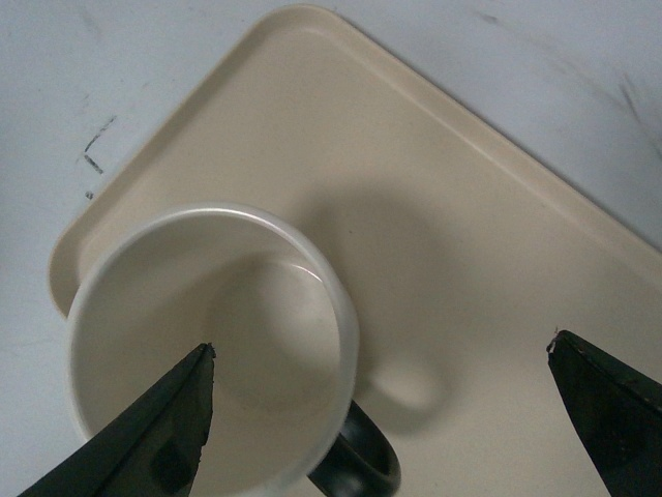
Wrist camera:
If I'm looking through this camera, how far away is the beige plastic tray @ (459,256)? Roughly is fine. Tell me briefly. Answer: Roughly 8 inches from the viewpoint.
